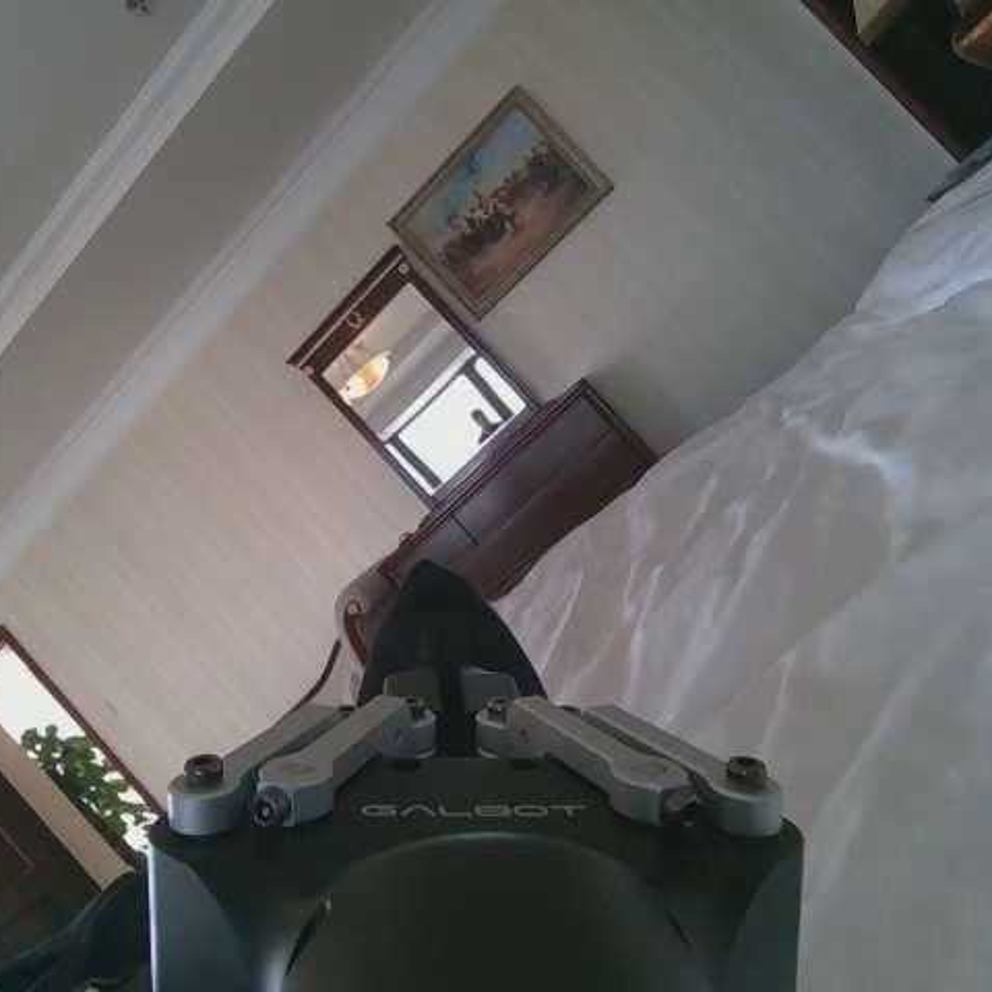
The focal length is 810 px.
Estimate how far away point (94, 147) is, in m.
2.740
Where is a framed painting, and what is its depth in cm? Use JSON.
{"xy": [505, 197], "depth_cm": 342.3}
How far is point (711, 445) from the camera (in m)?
1.406
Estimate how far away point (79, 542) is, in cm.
415.6
